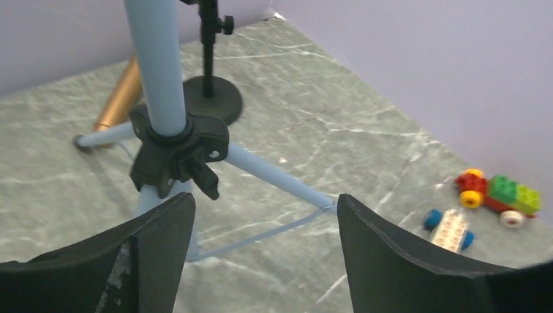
What's the distance from my viewpoint to the spot at pixel <235, 66>? Use a full sentence.
Seen from the camera, the spot at pixel <235, 66> lies at a depth of 60.4 cm.
Depth estimate for the spot at pixel <352, 185>, please. Use a full sentence.
In this image, the depth of the spot at pixel <352, 185> is roughly 47.7 cm.
Looking from the camera, how much further away is the spot at pixel <292, 47> than the spot at pixel <235, 94>? Use a full sentence.
The additional distance from the camera to the spot at pixel <292, 47>, beyond the spot at pixel <235, 94>, is 14.3 cm.
